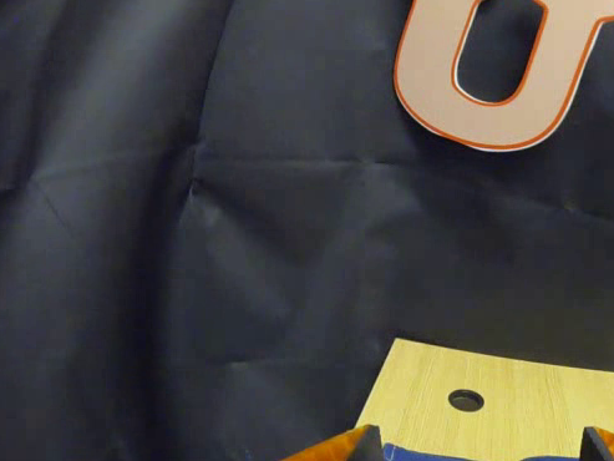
From where the camera stands, is the black booth cloth at pixel (186, 185) or the spot at (432, 436) closer? Don't guess: give "not visible" if it isn't shown.
Answer:
spot at (432, 436)
Quick one: depth of the wooden table at pixel (583, 406) (mm)? Number only. Don't guess: give "not visible" if it isn't shown.
Answer:
470
